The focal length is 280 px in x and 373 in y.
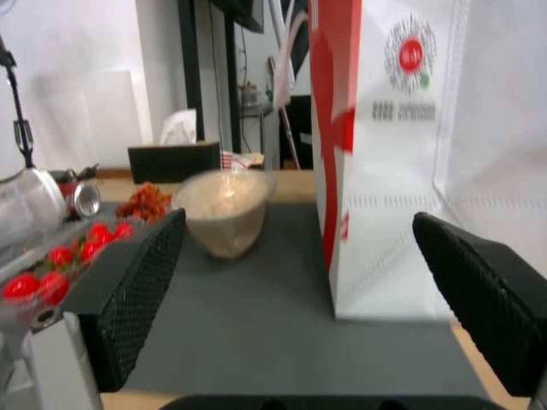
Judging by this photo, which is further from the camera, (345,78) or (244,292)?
(244,292)

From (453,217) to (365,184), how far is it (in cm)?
8.2

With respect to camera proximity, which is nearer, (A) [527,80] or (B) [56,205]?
(A) [527,80]

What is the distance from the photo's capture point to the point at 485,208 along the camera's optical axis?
0.236 meters

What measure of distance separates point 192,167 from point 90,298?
68.6 centimetres

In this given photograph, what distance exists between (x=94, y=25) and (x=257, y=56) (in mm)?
1983

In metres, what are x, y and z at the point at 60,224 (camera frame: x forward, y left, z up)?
(0.496, 0.388, -0.027)

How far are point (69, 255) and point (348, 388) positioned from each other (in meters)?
0.379

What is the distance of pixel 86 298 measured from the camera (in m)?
0.071

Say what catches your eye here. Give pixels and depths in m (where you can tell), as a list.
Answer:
- beige bowl (224,210)
- red can (83,200): 0.538 m
- takeout bag (399,171): 0.238 m

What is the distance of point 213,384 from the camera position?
22.2cm

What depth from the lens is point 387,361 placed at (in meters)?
0.229

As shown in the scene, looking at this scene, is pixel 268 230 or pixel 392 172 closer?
pixel 392 172

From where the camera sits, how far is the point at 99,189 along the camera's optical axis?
0.731 meters

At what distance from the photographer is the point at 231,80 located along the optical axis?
1.346 meters

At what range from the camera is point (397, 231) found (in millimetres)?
249

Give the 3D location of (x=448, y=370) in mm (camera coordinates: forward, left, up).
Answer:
(218, -139, -100)

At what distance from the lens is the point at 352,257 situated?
0.257m
